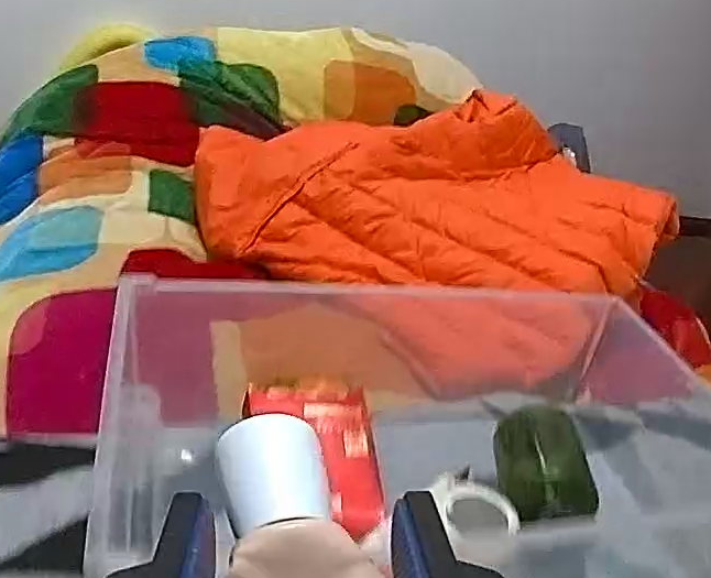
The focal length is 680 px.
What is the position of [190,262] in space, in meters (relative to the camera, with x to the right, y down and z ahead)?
(-0.150, -0.025, 0.605)

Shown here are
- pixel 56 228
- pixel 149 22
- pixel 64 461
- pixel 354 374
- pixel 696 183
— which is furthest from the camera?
pixel 696 183

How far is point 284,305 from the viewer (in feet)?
1.004

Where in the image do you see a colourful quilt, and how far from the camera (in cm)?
(108, 161), 74.5 cm

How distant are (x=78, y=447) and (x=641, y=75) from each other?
2184 millimetres

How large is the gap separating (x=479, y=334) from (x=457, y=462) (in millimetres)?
66

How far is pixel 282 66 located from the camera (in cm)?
90.8

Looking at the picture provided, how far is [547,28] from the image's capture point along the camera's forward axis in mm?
1862

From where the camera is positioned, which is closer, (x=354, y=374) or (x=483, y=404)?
(x=354, y=374)

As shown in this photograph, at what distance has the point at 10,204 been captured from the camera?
70.2 centimetres

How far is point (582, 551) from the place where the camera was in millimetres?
192

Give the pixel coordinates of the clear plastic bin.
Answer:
(129,424)

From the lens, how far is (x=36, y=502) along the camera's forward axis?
247 millimetres

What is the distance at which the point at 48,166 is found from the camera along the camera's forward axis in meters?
0.725

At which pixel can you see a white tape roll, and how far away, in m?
(472,505), 0.261 m

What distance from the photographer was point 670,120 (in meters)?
2.146

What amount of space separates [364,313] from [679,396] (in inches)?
6.21

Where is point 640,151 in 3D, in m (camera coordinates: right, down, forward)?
(0.994, -0.490, 2.186)

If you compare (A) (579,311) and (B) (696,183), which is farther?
(B) (696,183)

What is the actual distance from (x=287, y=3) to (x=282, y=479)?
1717mm
